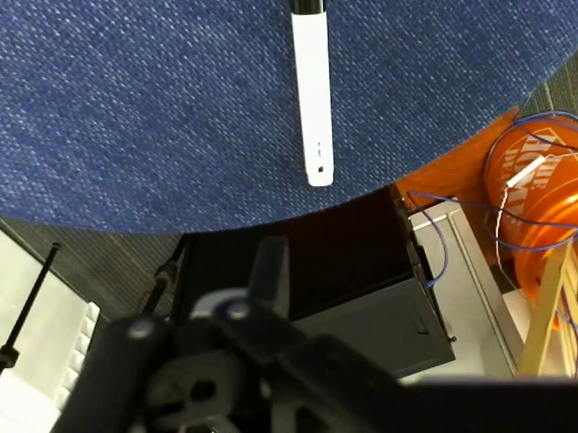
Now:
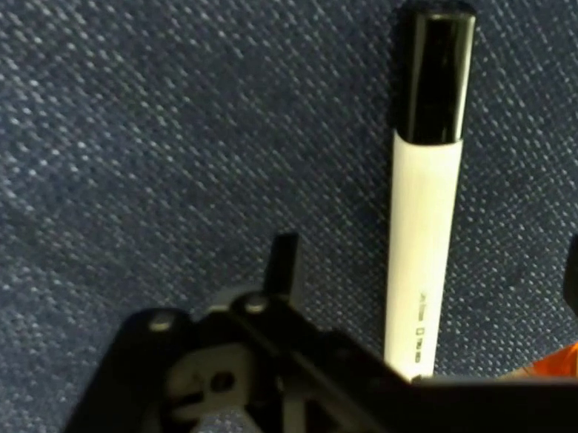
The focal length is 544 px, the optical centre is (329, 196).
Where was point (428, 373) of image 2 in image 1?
[329, 167]
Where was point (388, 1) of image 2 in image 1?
out of view
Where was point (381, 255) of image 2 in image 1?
[297, 91]
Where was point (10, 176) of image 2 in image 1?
[89, 36]
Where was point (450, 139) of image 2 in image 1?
[317, 12]
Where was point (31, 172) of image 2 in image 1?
[100, 33]
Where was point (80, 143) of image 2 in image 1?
[125, 17]
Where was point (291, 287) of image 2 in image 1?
on the gripper
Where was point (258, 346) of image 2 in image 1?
on the gripper
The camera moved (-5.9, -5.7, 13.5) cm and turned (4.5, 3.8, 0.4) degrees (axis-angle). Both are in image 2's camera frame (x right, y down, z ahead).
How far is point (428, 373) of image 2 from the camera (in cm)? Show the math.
Match in image 1: (329, 167)
Lens distortion: small
Without the rotation = (329, 167) rotated by (-4.5, -3.8, -0.4) degrees = (293, 210)
Parallax in y = 210 - 373 = -163 px
Pixels from centre = 210 - 196 = 14 px
Depth = (focal length * move down - pixels from centre * move ahead) / parallax = (544 * (-5.7) - 14 * 13.5) / (-163) = (-3100.8 - 189) / (-163) = -3289.8 / (-163) = 20.2 cm
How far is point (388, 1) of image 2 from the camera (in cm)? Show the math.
Match in image 1: out of view, so can't triangulate
Estimated depth ~ 14.2 cm
